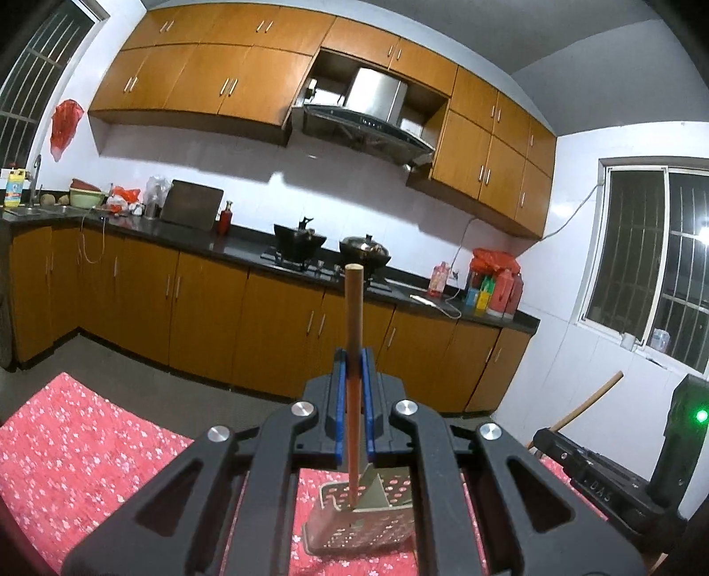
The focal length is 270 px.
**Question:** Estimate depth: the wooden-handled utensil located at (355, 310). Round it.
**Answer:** From the lens, the wooden-handled utensil located at (355, 310) is about 10 centimeters away.

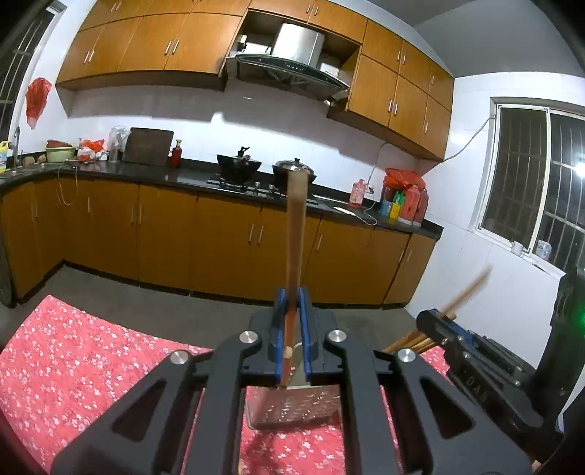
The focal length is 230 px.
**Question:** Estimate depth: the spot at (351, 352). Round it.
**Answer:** From the lens, the spot at (351, 352) is about 7 centimeters away.

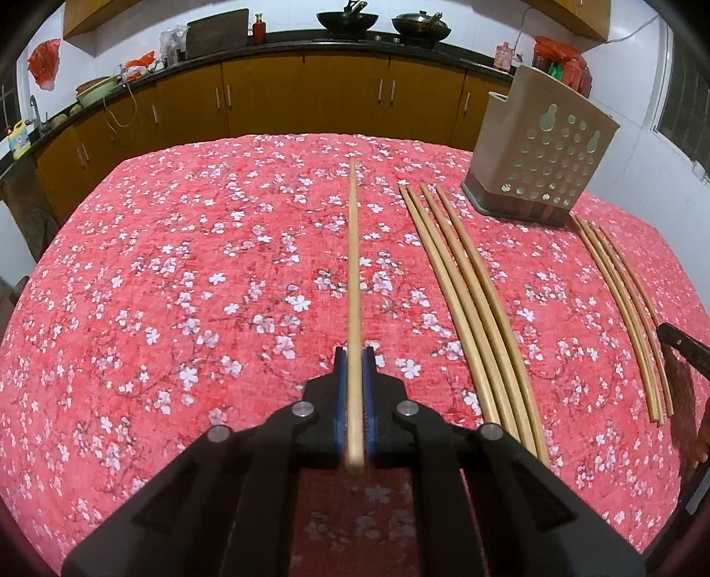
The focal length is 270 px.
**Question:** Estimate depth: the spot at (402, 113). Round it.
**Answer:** From the lens, the spot at (402, 113) is about 109 centimeters away.

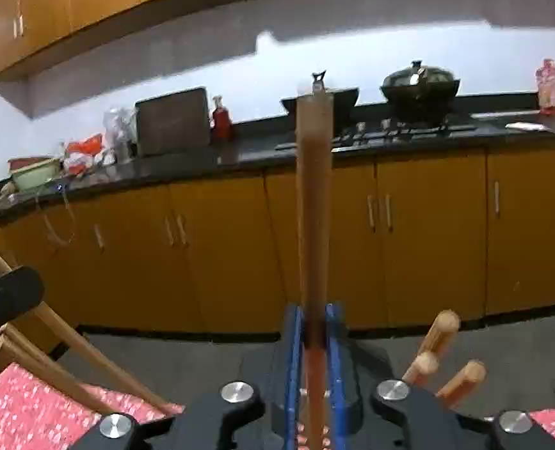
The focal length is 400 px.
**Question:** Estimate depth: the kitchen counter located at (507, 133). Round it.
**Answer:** From the lens, the kitchen counter located at (507, 133) is about 111 centimeters away.

